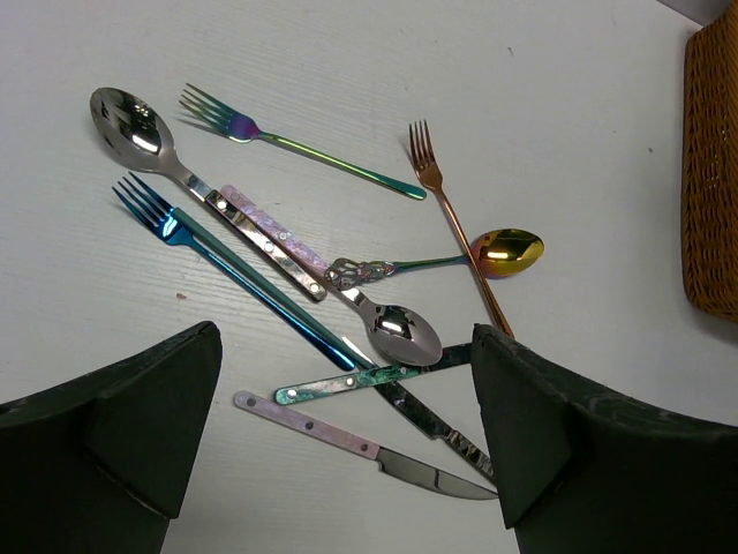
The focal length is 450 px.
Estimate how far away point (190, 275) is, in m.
0.326
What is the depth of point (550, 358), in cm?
42.0
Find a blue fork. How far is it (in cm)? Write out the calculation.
Pixel: (165, 219)
Opposite edges: (119, 185), (357, 364)
Span in the image = sqrt((357 - 119)^2 + (364 - 185)^2) = 298 px
Real span: about 21.3 cm
Distance = focal length * real span / span in the image = 450 * 21.3 / 298 = 32.2 cm
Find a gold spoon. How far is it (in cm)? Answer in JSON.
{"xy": [505, 253], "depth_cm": 39.3}
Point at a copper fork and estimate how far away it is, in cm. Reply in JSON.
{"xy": [421, 150], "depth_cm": 40.6}
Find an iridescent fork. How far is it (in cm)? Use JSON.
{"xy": [232, 124], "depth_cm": 35.2}
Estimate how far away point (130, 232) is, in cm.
31.7
